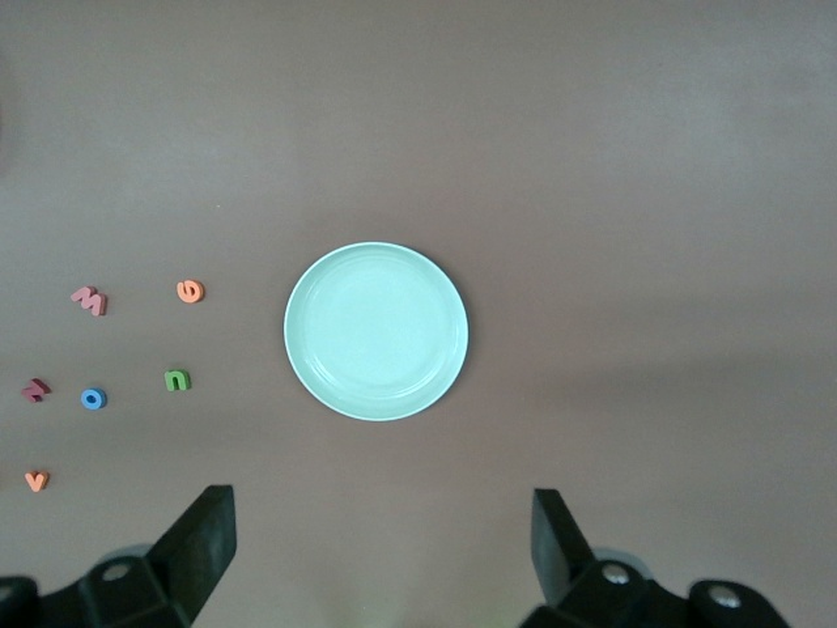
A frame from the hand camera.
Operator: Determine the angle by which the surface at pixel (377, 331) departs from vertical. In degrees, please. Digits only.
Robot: 90
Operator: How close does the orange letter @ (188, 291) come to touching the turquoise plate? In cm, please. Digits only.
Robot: 10.0
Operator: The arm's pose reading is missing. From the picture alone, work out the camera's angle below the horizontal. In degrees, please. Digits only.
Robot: 78
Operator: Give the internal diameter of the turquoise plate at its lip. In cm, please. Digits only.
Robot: 18.7
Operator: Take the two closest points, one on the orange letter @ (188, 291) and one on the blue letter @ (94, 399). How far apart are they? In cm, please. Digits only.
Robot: 15.3
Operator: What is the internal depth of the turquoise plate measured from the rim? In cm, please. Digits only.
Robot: 1.7
